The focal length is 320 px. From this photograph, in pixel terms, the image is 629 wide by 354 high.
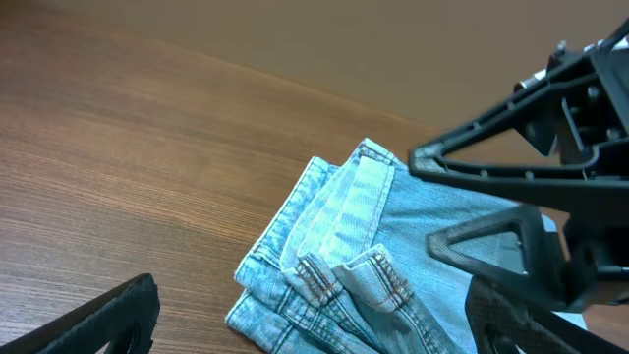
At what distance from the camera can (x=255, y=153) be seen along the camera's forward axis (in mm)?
375

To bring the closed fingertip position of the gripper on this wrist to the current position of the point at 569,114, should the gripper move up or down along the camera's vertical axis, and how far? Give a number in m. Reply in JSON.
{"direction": "up", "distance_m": 0.059}

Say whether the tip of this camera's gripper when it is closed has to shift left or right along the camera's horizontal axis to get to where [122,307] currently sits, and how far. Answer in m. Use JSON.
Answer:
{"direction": "left", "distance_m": 0.047}

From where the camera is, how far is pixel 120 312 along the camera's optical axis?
7.7cm

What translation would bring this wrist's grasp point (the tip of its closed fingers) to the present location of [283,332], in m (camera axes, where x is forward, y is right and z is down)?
(0.111, -0.020, 0.067)

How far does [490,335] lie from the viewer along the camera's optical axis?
8.4 centimetres

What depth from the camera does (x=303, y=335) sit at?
0.674 ft

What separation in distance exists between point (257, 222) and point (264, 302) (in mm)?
97

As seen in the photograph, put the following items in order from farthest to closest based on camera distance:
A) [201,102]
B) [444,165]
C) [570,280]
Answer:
[201,102]
[570,280]
[444,165]

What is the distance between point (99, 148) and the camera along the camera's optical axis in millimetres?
304

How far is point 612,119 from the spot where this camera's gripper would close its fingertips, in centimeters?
11.9

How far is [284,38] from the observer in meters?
0.527

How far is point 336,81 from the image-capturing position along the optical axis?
0.567 metres

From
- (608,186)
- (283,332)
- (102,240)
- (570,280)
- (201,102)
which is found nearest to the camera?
(608,186)

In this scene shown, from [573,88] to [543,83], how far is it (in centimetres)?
1.0

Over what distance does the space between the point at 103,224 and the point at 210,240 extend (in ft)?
0.267

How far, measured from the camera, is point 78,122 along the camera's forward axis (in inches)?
12.73

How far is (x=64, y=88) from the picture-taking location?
357mm

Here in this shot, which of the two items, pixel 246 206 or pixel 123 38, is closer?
pixel 246 206

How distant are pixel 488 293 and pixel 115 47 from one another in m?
0.557

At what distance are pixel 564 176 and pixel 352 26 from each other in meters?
0.472

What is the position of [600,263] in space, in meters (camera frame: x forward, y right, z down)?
(0.136, 0.123, 0.037)

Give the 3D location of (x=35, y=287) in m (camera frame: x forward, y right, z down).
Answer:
(0.199, -0.176, 0.069)

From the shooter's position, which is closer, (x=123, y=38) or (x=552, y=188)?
(x=552, y=188)

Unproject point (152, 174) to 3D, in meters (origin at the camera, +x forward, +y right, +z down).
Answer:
(0.302, -0.155, -0.003)

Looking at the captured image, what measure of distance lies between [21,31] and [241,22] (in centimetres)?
29.2
